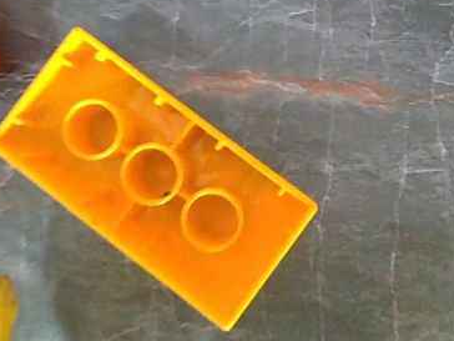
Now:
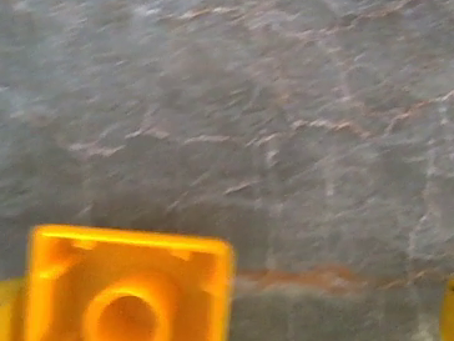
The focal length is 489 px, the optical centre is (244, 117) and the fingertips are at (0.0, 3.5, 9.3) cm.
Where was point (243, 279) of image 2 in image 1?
[296, 86]
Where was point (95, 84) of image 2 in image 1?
out of view
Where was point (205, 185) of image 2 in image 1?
[272, 8]
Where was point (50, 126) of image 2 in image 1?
out of view
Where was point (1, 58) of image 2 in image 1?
out of view
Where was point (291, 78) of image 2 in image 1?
out of view
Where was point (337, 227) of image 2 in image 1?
[376, 52]
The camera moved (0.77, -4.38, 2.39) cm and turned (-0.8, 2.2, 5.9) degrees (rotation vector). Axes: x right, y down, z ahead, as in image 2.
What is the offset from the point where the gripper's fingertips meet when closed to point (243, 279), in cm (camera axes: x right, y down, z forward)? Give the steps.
Same point in image 1: (296, 86)
Lens distortion: small
Without the rotation = (296, 86) rotated by (0.8, -2.2, -5.9) degrees = (273, 75)
Shift in y = 75 - 279 = -204 px
Pixels from centre = 75 - 117 = -42 px
Depth = (focal length * move down - pixels from centre * move ahead) / shift = (489 * (-4.38) - (-42) * 2.39) / (-204) = (-2141.82 - (-100.38)) / (-204) = -2041.44 / (-204) = 10.0 cm
Right of the camera = (x - centre x) * depth / focal length = (243 - 244) * 10.0 / 489 = 0.0 cm
Down from the camera = (y - centre y) * depth / focal length = (279 - 117) * 10.0 / 489 = 3.3 cm
From the fingertips = (right, down, depth) - fingertips = (0.0, 3.3, 10.0) - (0.0, 3.5, 9.3) = (0.0, -0.2, 0.7) cm
If I closed now, would that point be between the fingertips? maybe
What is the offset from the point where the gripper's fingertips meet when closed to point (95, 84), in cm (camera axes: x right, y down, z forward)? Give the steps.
Same point in image 1: out of view, so can't triangulate
Depth by eye: about 10.2 cm
Right of the camera = (x - centre x) * depth / focal length = (95 - 244) * 10.2 / 489 = -3.1 cm
Down from the camera = (y - centre y) * depth / focal length = (84 - 117) * 10.2 / 489 = -0.7 cm
From the fingertips = (right, down, depth) - fingertips = (-3.1, -0.7, 10.2) - (0.0, 3.5, 9.3) = (-3.1, -4.2, 0.9) cm
If I closed now, would that point be between the fingertips? no
